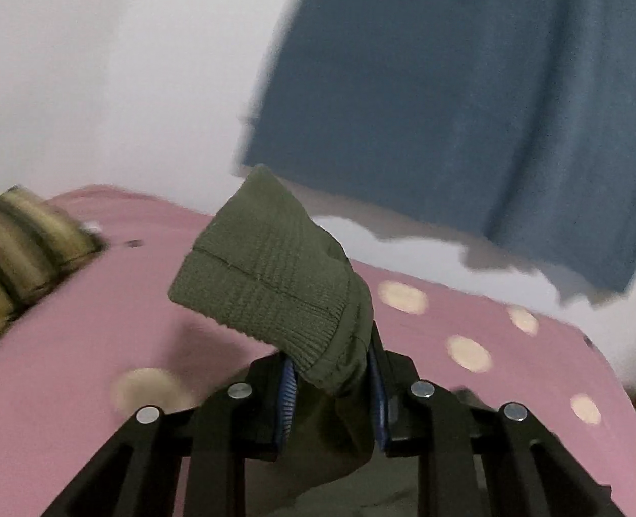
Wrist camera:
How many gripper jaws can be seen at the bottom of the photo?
Two jaws

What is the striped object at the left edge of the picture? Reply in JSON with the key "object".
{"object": "striped cushion or pillow"}

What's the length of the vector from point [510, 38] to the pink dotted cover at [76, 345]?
113.3 centimetres.

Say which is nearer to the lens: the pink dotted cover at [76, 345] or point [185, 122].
The pink dotted cover at [76, 345].

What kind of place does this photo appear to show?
It looks like a bedroom, with the camera facing a bed next to a white wall.

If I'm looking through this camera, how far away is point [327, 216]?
89.9 centimetres.

